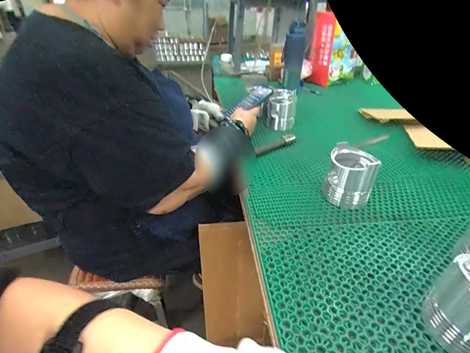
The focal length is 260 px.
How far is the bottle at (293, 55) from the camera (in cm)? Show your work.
Edges: (299, 21), (287, 89)
Actual size ≈ 29.1 cm
Size in the image = √((299 − 287)² + (89 − 21)²) = 69 px
Depth = focal length × actual size / size in the image = 260 × 29.1 / 69 = 109.7 cm
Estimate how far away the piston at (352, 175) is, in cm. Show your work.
Edges: (360, 148), (338, 207)
Actual size ≈ 11.9 cm
Size in the image = √((360 − 338)² + (207 − 148)²) = 63 px
Depth = focal length × actual size / size in the image = 260 × 11.9 / 63 = 49.1 cm
